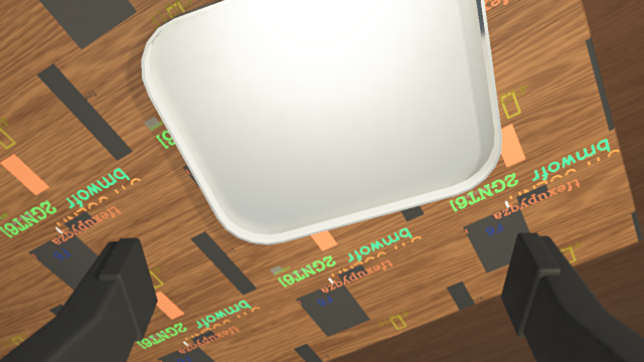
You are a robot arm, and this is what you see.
Distance of the tray at (326, 108) from the lens?
A) 0.095 meters B) 0.338 meters C) 0.637 meters D) 0.180 meters
B
Q: distance between the tray at (326, 108) and pixel (169, 141)?
A) 0.036 meters B) 0.122 meters C) 0.082 meters D) 0.054 meters
B
From pixel (187, 115), how far is pixel (379, 36)?
A) 0.251 meters B) 0.148 meters C) 0.087 meters
B
At what distance from the camera does pixel (169, 141) appear?
A) 0.518 meters B) 0.353 meters C) 1.116 meters D) 0.761 meters
B
